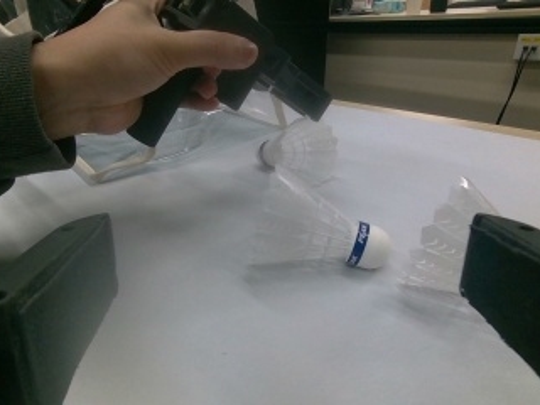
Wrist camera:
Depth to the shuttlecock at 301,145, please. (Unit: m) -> 0.329 metres or so.
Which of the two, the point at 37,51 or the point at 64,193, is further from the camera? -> Farther: the point at 64,193
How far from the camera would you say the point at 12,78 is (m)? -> Its depth is about 0.178 metres.
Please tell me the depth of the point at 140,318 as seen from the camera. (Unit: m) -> The depth is 0.193 metres.
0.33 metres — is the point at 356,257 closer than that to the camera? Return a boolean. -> true
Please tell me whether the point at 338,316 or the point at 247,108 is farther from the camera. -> Probably the point at 247,108.
